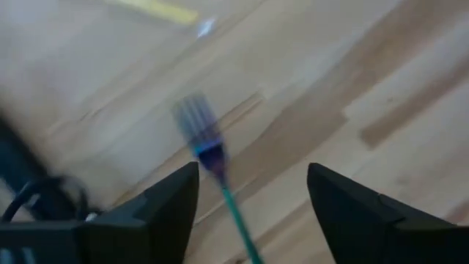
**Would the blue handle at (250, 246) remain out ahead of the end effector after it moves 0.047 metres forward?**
Yes.

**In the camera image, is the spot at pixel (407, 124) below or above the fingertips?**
Above.

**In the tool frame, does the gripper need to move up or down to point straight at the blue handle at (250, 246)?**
Down.

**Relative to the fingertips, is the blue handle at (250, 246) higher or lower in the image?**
Lower.

